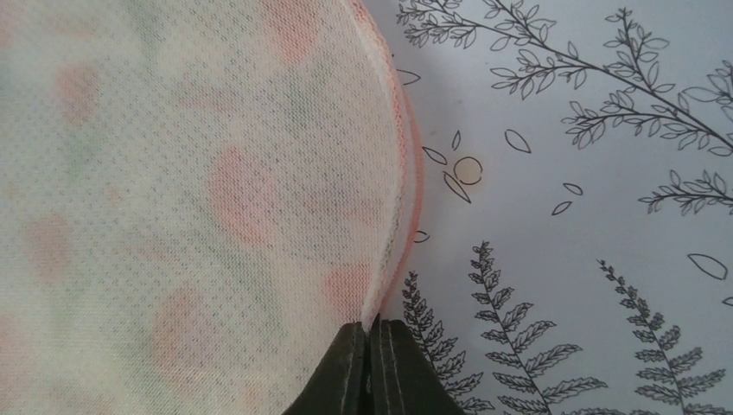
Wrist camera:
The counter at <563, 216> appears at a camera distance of 0.091 m.
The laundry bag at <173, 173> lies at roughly 0.113 m from the camera.
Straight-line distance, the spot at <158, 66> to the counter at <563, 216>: 0.126 m.
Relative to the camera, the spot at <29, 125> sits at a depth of 0.125 m.
